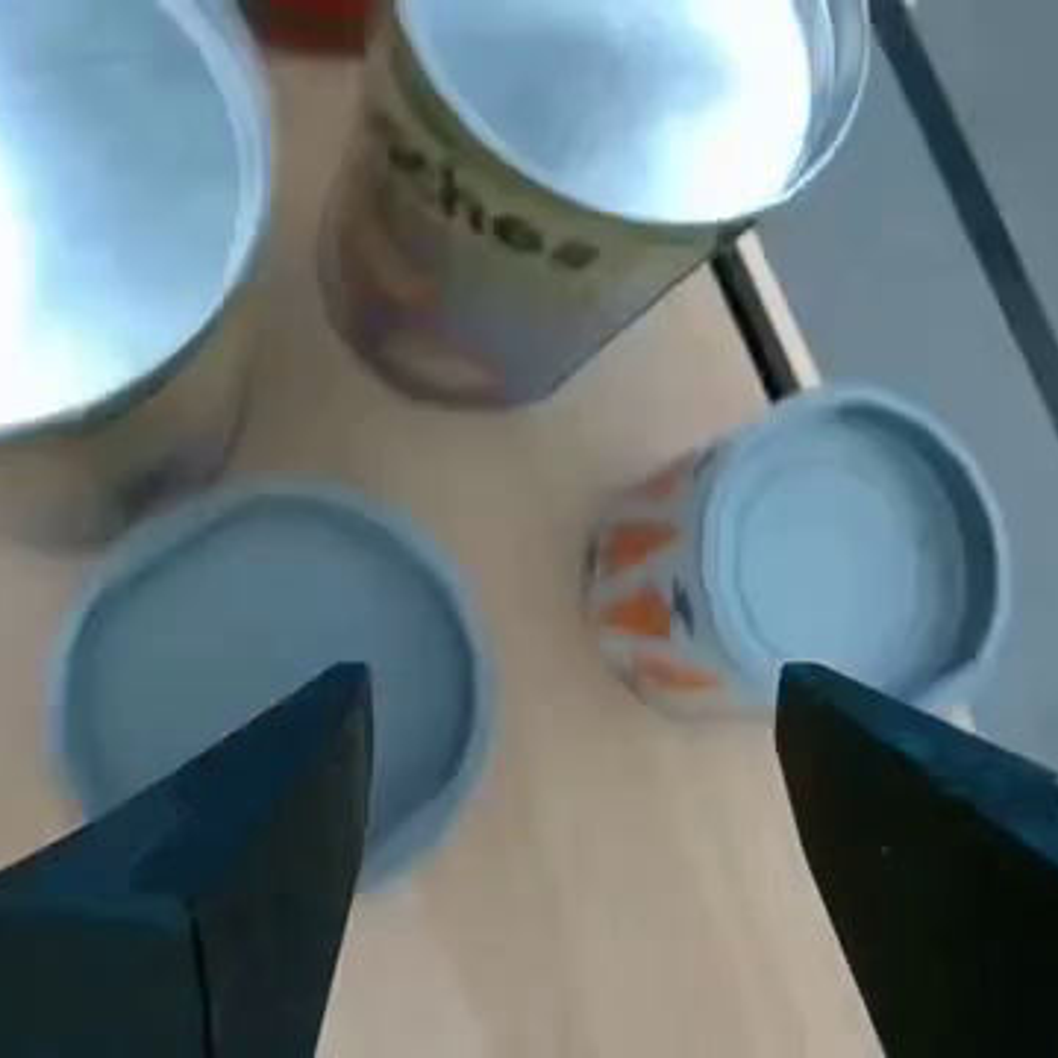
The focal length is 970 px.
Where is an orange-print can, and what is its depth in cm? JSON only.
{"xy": [803, 545], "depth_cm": 17.1}
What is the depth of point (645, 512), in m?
0.193
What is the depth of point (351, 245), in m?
0.181
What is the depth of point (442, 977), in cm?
20.4
